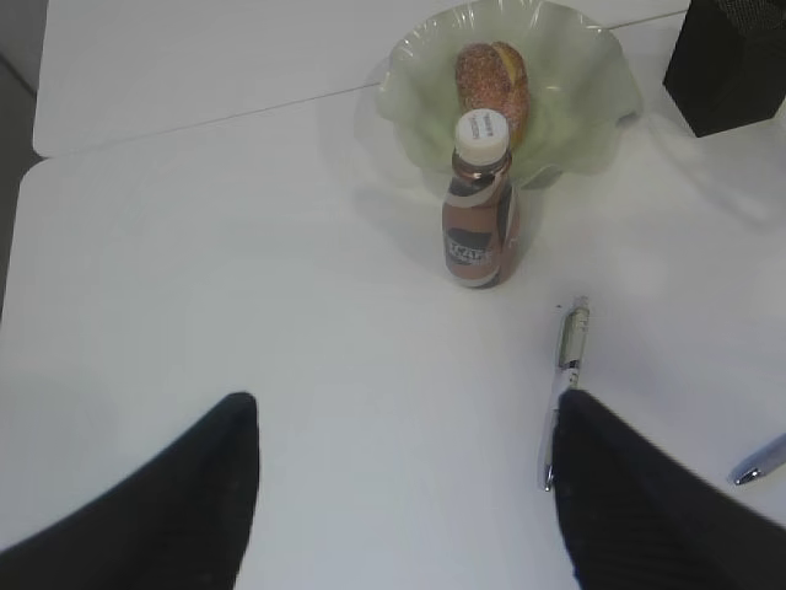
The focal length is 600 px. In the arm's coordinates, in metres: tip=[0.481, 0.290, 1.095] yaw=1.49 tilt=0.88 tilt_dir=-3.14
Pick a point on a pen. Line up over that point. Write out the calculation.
Pen: pixel (574, 325)
Where the gripper would land: (443, 560)
Gap right in the picture ≈ 0.104 m
Gap up in the picture ≈ 0.159 m
Picture right, in the arm's axes = (cos(yaw), sin(yaw)) = (cos(1.49), sin(1.49)) = (0.081, 0.997)
Picture up, in the arm's axes = (-sin(yaw), cos(yaw)) = (-0.997, 0.081)
Move = gap right × picture right + gap up × picture up = 0.104 × (0.081, 0.997) + 0.159 × (-0.997, 0.081) = (-0.150, 0.117) m
Goal = tip + move = (0.481, 0.290) + (-0.150, 0.117) = (0.331, 0.407) m
Length of the move = √((-0.150)² + 0.117²) = 0.190 m
Already lined up (within 0.02 m)? 0.190 ≥ 0.02, so no
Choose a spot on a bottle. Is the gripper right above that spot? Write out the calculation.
Bottle: pixel (482, 202)
Where the gripper would land: (443, 560)
Gap right in the picture ≈ 0.034 m
Gap up in the picture ≈ 0.201 m
Picture right, in the arm's axes = (cos(yaw), sin(yaw)) = (cos(1.49), sin(1.49)) = (0.081, 0.997)
Picture up, in the arm's axes = (-sin(yaw), cos(yaw)) = (-0.997, 0.081)
Move = gap right × picture right + gap up × picture up = 0.034 × (0.081, 0.997) + 0.201 × (-0.997, 0.081) = (-0.198, 0.050) m
Goal = tip + move = (0.481, 0.290) + (-0.198, 0.050) = (0.283, 0.340) m
Length of the move = √((-0.198)² + 0.050²) = 0.204 m
Lined up (within 0.02 m)? 0.204 ≥ 0.02, so no
